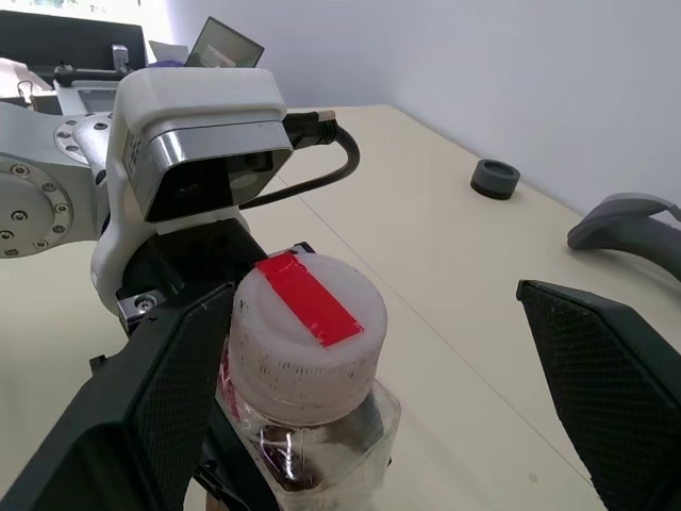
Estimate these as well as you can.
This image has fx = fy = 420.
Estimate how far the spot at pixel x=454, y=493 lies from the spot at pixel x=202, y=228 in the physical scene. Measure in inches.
8.8in
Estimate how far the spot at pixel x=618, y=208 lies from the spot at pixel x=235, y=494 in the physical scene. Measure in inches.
20.6in
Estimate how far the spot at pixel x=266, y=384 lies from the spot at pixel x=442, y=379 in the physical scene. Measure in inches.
10.2in
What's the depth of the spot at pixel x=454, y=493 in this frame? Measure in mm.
258mm
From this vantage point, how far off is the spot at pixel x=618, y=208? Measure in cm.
48.3cm
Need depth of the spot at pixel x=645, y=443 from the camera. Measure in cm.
6.2cm
